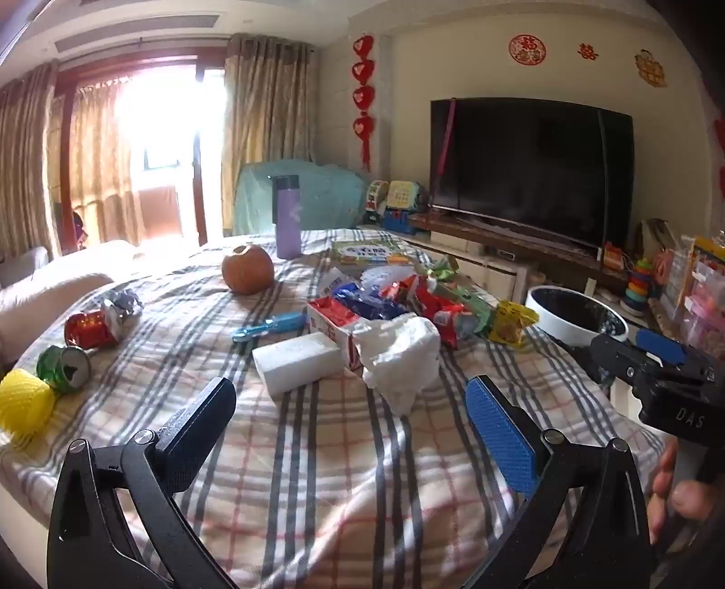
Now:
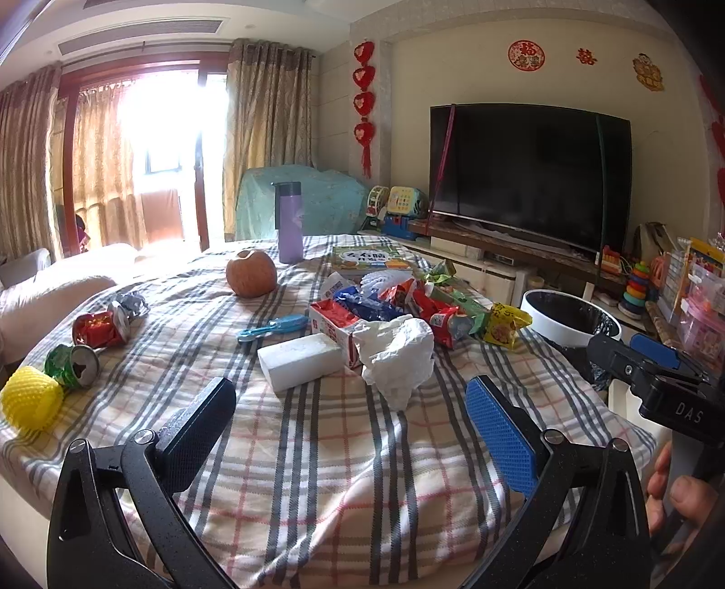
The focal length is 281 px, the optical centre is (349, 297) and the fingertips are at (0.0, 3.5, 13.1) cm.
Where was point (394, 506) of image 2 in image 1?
[398, 519]
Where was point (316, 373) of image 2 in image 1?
[314, 375]
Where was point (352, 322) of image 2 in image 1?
[352, 321]
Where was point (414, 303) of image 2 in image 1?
[417, 300]
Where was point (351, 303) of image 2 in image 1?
[351, 300]
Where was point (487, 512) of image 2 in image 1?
[495, 523]
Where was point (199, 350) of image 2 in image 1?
[192, 351]
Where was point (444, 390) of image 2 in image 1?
[450, 393]
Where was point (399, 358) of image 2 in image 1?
[403, 360]
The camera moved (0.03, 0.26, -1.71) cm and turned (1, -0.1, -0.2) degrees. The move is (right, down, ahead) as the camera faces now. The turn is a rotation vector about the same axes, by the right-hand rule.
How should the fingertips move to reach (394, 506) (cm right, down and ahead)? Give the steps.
Same point in image 1: (398, 519)
Lens distortion: too large to triangulate
Depth by eye ≈ 15.0 cm
Right of the camera ≈ 3.1 cm
Down from the camera ≈ 14.2 cm
From the fingertips = (right, down, depth) − fingertips = (3.1, 14.2, 15.0) − (0.0, 3.5, 13.1) = (3.1, 10.7, 1.9) cm
Between the fingers? no
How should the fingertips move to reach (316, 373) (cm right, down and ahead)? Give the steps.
Same point in image 1: (314, 375)
Lens distortion: small
Corrected for the turn = (314, 375) rotated by (-1, 0.1, 0.2) degrees = (314, 380)
Disparity in y = 380 − 373 = 7 px, too small to triangulate
Depth by eye ≈ 27.6 cm
Right of the camera ≈ -3.3 cm
Down from the camera ≈ 7.7 cm
From the fingertips = (right, down, depth) − fingertips = (-3.3, 7.7, 27.6) − (0.0, 3.5, 13.1) = (-3.3, 4.2, 14.5) cm
Between the fingers? no
